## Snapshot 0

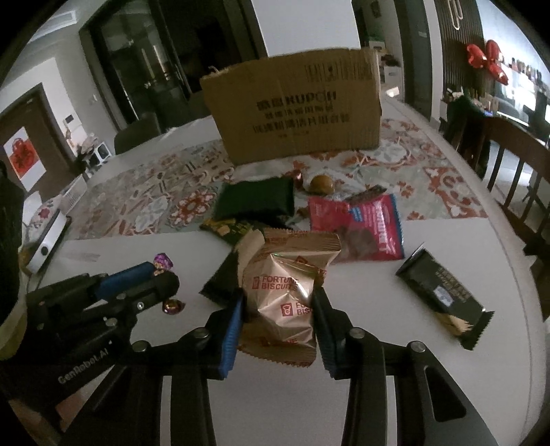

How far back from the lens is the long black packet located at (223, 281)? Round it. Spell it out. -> Seventeen centimetres
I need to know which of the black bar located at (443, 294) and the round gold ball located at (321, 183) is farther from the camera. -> The round gold ball
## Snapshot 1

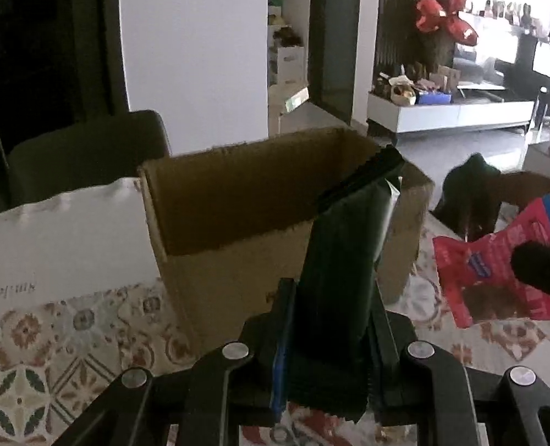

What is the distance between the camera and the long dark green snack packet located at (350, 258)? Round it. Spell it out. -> Ten centimetres
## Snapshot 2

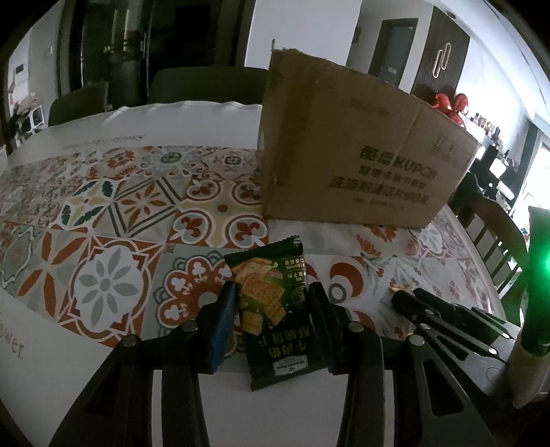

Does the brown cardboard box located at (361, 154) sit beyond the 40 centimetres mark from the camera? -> No
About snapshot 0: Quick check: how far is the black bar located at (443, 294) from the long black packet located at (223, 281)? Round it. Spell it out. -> Eighteen centimetres
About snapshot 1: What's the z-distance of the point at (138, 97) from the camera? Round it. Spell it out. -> One hundred twenty-one centimetres
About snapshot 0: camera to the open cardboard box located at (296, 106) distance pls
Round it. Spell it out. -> Twenty-four centimetres
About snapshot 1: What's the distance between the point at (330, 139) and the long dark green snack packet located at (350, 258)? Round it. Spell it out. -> Twenty-nine centimetres
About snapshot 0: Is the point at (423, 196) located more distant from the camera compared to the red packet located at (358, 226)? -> Yes
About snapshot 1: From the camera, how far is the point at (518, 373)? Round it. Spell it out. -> Six centimetres
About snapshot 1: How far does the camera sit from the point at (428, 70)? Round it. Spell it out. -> Two hundred thirty-five centimetres
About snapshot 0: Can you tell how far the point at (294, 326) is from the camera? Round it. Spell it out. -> Nine centimetres
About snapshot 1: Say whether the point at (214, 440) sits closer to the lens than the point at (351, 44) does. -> Yes
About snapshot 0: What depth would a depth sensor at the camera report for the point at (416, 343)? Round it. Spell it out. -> Six centimetres
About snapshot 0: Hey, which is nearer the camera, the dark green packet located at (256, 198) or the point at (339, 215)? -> The point at (339, 215)
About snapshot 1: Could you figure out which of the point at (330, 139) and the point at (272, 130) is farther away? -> The point at (272, 130)
